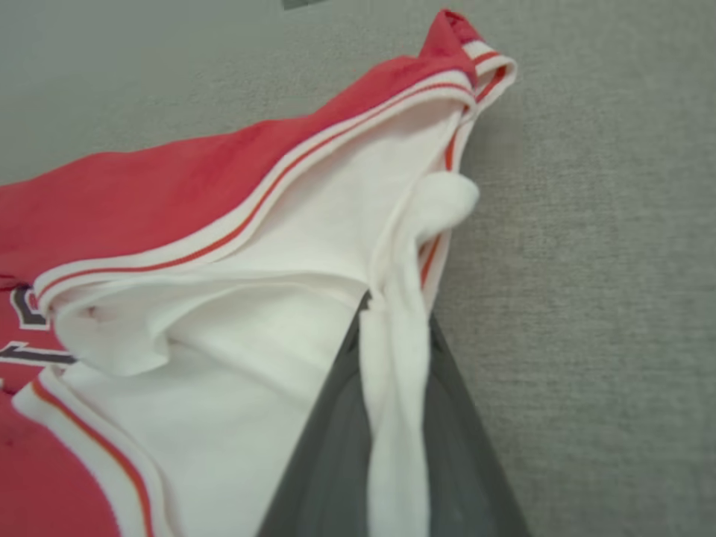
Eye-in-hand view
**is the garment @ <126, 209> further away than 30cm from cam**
No.

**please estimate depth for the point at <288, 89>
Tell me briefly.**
Estimated at 20.2cm.

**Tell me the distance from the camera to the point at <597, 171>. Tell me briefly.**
Around 11.9cm.

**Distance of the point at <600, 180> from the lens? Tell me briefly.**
Around 11.7cm.

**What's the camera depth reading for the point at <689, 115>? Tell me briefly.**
12.1cm.

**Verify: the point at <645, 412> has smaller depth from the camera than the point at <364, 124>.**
Yes.

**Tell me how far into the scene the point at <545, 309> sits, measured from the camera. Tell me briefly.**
Close to 10.0cm.

